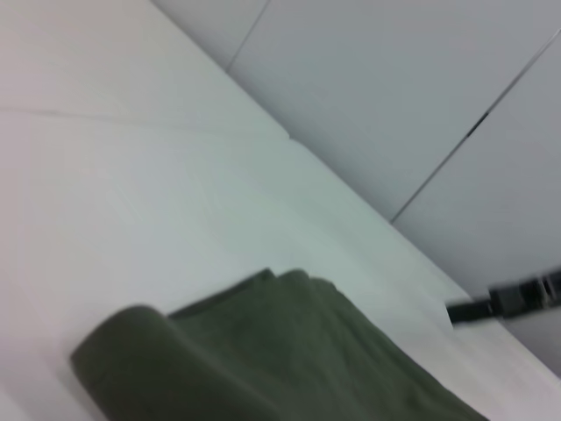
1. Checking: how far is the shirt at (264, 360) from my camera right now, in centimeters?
It's 29.5 cm away.
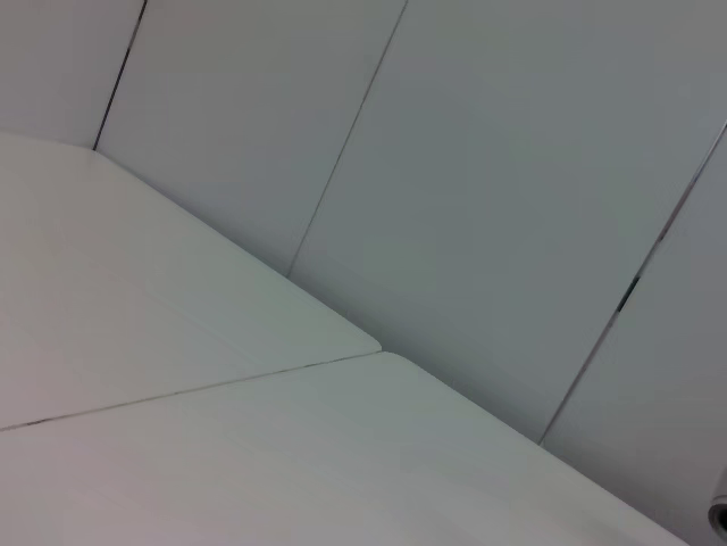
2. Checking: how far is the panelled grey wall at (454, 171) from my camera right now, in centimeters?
It's 82.7 cm away.
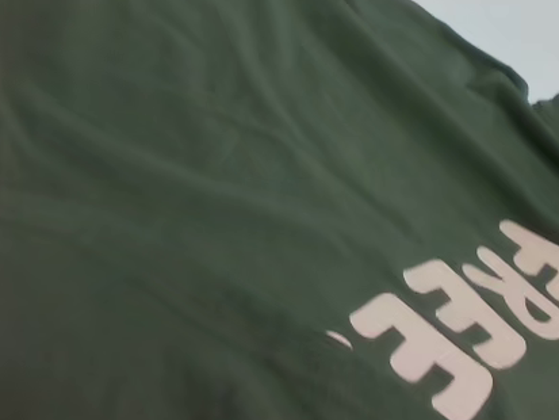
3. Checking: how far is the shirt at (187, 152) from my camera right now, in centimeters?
It's 33.0 cm away.
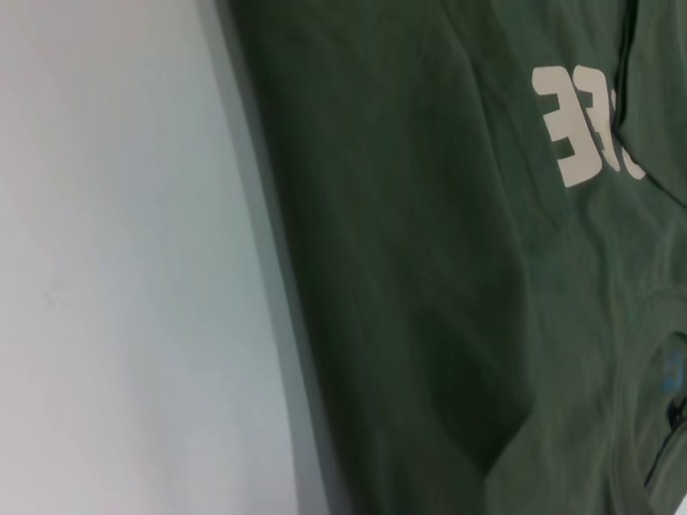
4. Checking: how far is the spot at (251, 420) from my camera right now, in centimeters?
It's 17.0 cm away.
